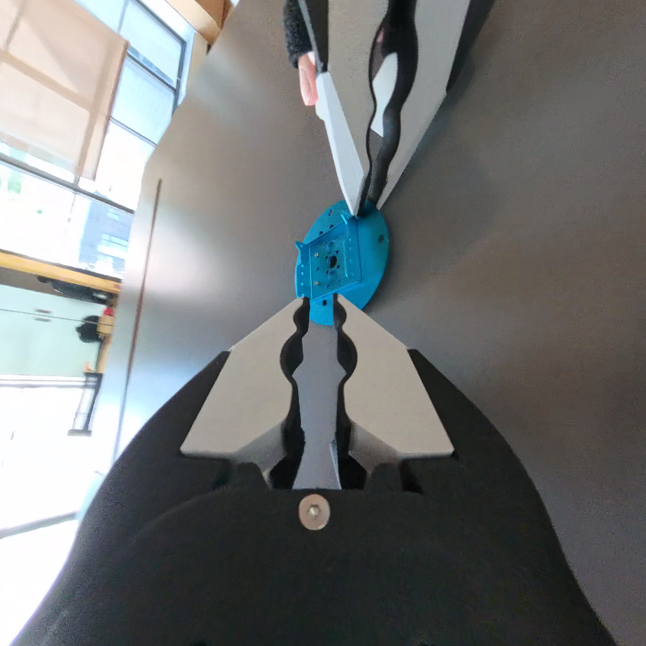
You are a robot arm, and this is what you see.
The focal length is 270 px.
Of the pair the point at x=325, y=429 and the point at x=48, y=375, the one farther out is the point at x=48, y=375.
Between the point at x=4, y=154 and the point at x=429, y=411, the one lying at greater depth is the point at x=4, y=154.
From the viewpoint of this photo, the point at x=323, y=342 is 173 millimeters away.
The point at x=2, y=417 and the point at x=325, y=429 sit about 3614 millimeters from each other.
